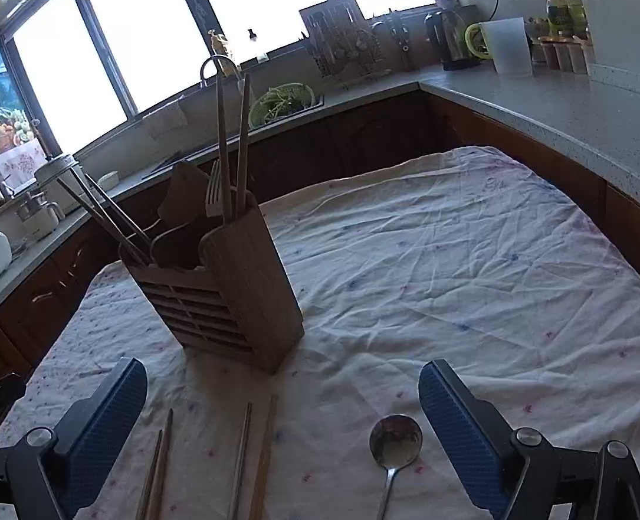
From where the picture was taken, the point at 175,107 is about 165.4 cm away.
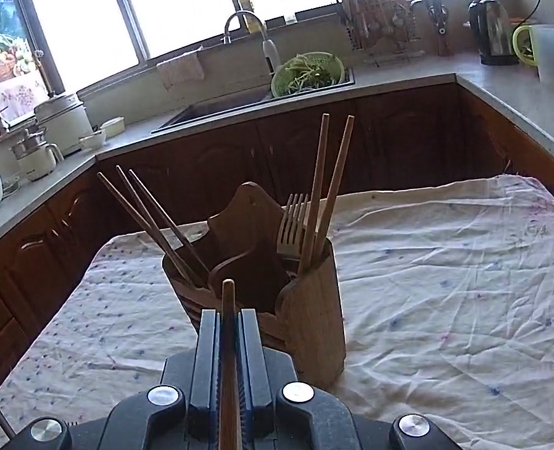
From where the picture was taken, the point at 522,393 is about 25.6 cm away.
